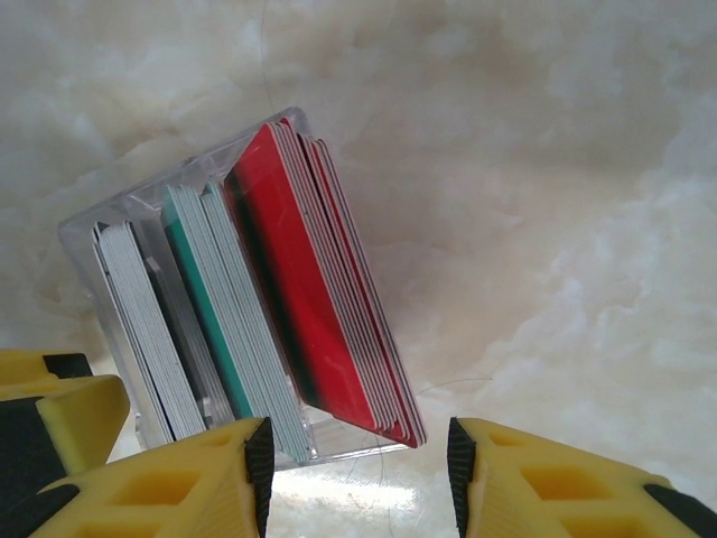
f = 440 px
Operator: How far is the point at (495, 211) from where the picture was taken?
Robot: Depth: 17.9 centimetres.
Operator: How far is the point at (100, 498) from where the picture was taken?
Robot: Depth: 6.1 centimetres.
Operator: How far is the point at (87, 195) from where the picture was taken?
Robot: Depth: 20.0 centimetres.
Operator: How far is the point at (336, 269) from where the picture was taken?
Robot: Depth: 11.5 centimetres.
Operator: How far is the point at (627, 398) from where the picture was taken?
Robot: Depth: 18.0 centimetres.
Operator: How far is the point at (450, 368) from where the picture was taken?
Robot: Depth: 18.7 centimetres.
